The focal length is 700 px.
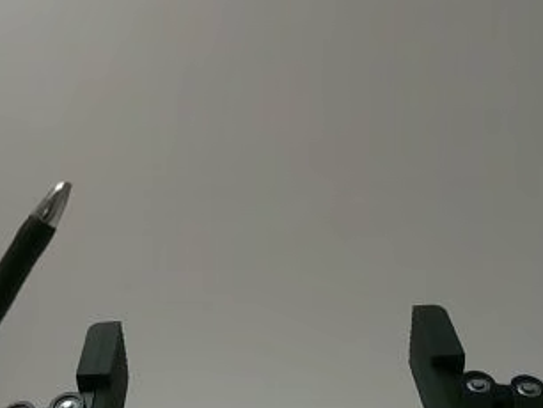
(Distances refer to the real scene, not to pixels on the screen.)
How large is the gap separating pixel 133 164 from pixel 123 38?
99 mm

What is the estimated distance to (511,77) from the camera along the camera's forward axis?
363mm

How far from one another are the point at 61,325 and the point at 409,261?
1.218 feet

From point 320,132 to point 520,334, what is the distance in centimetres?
16.8

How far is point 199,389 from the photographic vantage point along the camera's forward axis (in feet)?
1.968

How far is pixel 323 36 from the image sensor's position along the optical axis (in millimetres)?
406

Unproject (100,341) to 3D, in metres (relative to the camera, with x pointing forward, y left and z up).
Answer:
(0.158, 0.038, -0.030)

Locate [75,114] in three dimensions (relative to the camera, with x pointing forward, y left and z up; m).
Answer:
(0.542, 0.155, 0.071)

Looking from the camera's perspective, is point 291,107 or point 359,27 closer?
point 359,27

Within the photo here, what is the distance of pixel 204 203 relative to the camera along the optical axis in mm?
510

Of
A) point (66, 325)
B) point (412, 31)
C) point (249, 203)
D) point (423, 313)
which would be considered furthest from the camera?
point (66, 325)

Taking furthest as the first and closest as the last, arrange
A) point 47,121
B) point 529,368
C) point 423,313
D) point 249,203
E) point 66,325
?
point 66,325 > point 47,121 > point 249,203 > point 529,368 > point 423,313

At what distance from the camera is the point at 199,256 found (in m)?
0.536

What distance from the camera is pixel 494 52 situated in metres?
0.361

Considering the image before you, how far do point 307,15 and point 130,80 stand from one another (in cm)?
15.6

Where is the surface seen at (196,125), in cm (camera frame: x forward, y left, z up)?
(48.3, 5.3, 5.6)

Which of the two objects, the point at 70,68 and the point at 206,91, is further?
the point at 70,68

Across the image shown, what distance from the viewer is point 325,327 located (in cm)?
50.1

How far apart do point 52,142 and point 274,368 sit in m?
0.253

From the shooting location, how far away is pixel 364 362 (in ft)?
1.627

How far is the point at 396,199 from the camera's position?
42.8 centimetres

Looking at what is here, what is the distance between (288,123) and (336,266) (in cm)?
10.2

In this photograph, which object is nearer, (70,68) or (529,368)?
(529,368)
